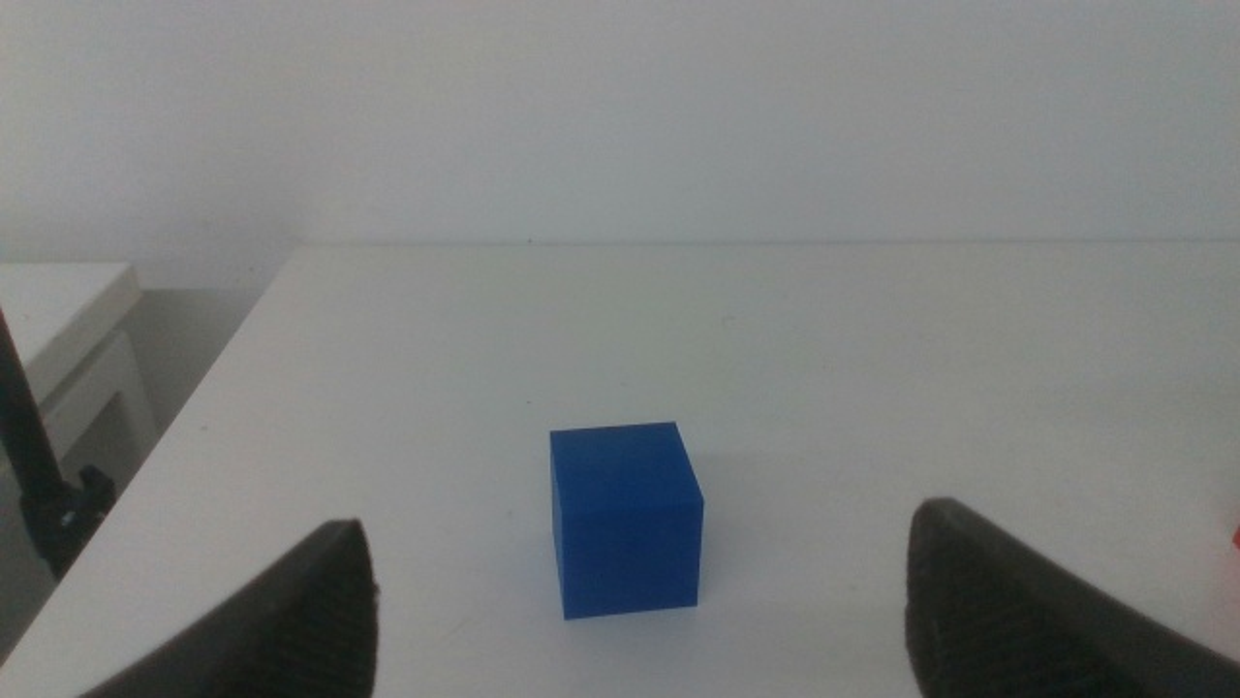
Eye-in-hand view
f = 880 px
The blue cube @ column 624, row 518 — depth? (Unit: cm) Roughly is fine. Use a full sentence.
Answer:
In this image, the depth of the blue cube @ column 624, row 518 is roughly 31 cm.
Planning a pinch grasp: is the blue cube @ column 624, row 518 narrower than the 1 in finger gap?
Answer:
no
